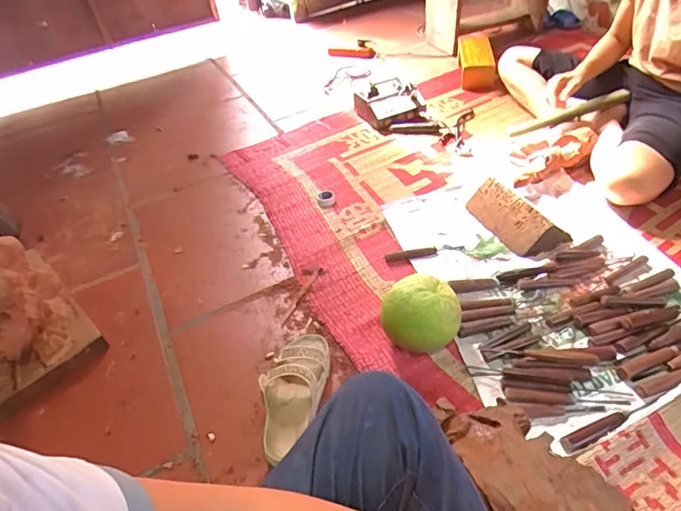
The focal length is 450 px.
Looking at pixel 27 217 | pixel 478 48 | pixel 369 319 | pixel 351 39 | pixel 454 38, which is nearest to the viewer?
pixel 369 319

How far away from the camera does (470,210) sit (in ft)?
3.415

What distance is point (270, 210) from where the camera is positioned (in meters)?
1.154

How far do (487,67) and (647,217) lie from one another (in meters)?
0.709

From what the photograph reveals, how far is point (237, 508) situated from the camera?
28.9cm

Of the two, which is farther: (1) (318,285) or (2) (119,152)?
(2) (119,152)

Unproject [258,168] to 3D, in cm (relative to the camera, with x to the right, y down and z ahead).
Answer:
(-24.1, -25.6, 131.7)

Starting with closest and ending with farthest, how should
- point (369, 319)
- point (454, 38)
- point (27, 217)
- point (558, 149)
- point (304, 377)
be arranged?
1. point (304, 377)
2. point (369, 319)
3. point (558, 149)
4. point (27, 217)
5. point (454, 38)

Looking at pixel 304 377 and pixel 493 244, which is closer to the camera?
pixel 304 377

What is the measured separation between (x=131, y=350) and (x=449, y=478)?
678 mm

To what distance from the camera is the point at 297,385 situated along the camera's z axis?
76.4 cm

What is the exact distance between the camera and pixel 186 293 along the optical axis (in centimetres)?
98.6

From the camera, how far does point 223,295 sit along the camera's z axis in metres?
0.974

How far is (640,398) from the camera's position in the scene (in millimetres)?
690

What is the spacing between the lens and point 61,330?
0.866 metres

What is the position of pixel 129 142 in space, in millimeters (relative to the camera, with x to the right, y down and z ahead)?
(-725, -390, 1542)

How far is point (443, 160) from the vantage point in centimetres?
120.0

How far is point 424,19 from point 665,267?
1.365 m

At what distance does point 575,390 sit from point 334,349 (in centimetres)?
40.6

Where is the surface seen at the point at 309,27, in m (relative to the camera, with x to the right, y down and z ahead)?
(-0.130, -0.962, 1.887)

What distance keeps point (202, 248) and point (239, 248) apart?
0.091 m

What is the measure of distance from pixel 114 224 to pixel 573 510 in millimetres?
1173
